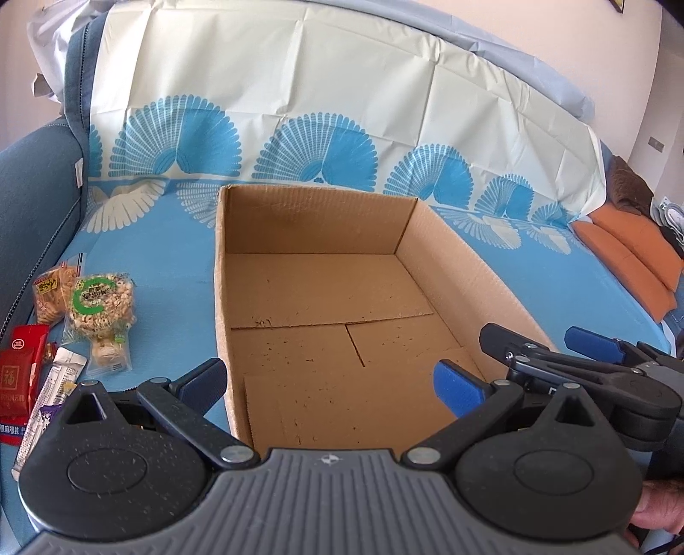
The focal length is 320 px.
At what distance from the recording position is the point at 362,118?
0.607 metres

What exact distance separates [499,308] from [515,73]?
81.8cm

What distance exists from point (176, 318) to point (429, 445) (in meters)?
0.354

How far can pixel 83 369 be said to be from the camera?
0.255m

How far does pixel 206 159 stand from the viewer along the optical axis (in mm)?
540

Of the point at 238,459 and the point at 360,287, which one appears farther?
the point at 360,287

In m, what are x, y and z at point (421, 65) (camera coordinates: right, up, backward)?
(0.202, 0.502, -0.579)

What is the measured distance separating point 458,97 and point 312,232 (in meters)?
0.555

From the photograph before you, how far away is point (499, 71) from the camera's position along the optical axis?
0.639 metres

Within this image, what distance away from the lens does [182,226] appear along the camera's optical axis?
0.483 m

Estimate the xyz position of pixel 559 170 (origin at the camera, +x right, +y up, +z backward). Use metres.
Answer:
(0.802, 0.406, -0.861)

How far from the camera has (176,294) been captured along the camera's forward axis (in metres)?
0.376

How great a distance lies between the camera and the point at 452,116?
663mm

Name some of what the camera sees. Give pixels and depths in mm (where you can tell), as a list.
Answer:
- puffed rice cake pack [100, 305]: 267 mm
- red packet [19, 372]
- cardboard box [453, 273]: 386 mm
- orange cushion [633, 256]
- white stick pack [51, 401]

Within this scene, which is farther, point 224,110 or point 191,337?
point 224,110

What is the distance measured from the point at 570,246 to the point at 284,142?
3.179 feet

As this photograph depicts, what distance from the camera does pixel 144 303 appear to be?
0.351m

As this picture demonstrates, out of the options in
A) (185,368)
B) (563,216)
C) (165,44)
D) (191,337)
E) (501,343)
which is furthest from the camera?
(563,216)
